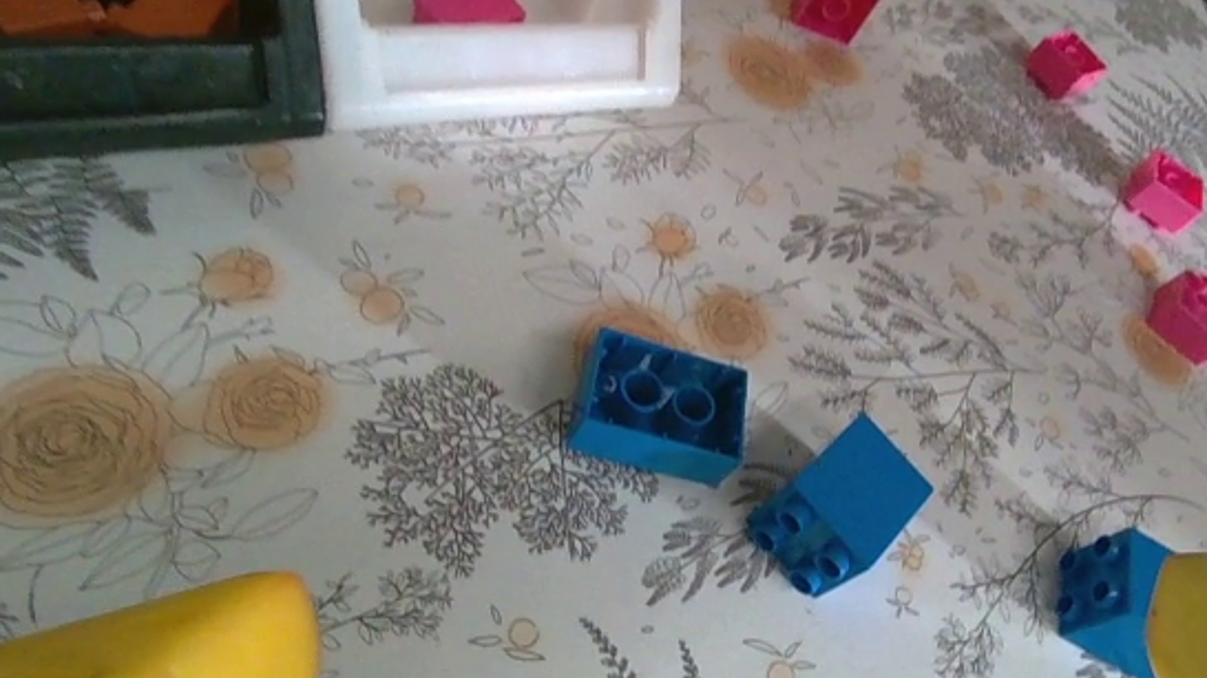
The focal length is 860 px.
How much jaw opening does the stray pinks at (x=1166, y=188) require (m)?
0.040
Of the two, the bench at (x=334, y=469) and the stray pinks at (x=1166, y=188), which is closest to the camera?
bench
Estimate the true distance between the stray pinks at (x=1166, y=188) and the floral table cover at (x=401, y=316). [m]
0.376
